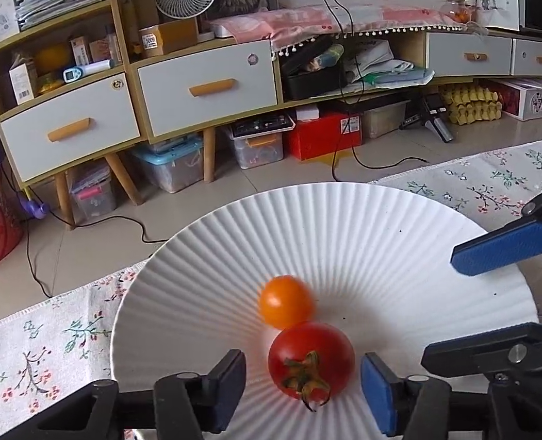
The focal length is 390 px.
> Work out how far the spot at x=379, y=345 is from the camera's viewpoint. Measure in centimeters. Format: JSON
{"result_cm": 18.3}
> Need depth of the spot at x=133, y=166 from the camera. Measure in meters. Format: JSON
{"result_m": 1.072}
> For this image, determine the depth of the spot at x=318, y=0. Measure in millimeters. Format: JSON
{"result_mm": 1164}
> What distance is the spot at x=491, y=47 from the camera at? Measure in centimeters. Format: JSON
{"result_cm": 117.0}
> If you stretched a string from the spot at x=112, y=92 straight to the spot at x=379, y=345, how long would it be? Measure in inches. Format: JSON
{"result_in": 35.8}
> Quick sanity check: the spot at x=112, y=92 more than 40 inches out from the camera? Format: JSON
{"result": false}
